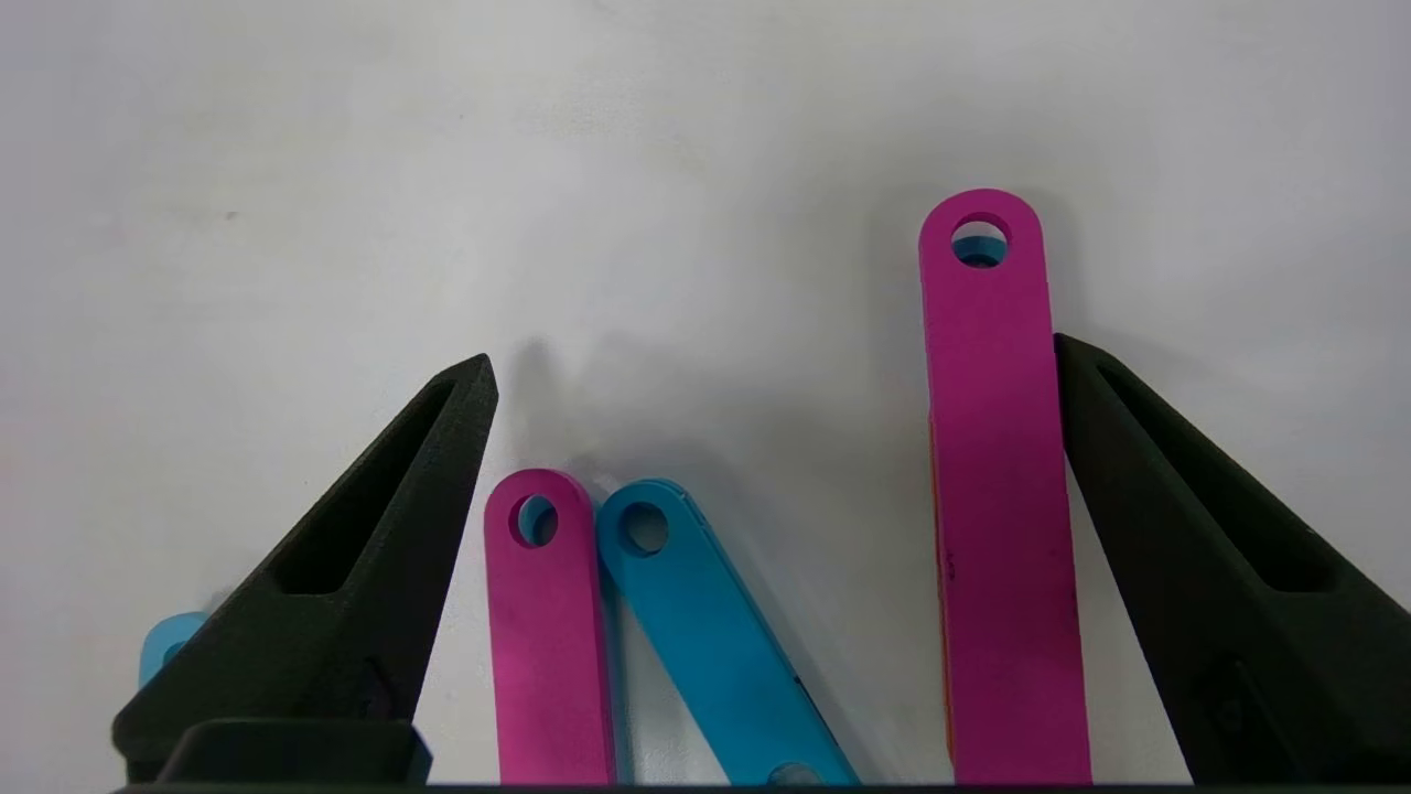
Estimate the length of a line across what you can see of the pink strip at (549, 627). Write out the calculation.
Real size ≈ 1.9 cm
Endpoints: (491, 632), (603, 623)
Apparent size = √((603 - 491)² + (632 - 623)²) = 112 px
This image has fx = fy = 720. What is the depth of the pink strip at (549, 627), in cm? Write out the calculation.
Distance from the camera = focal length × real size / apparent size = 720 × 1.9 / 112 = 12.2 cm
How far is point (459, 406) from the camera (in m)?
0.108
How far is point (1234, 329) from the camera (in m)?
0.112
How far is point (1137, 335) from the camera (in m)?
0.114
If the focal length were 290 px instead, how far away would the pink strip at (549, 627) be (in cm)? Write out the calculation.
Distance from the camera = focal length × real size / apparent size = 290 × 1.9 / 112 = 4.9 cm
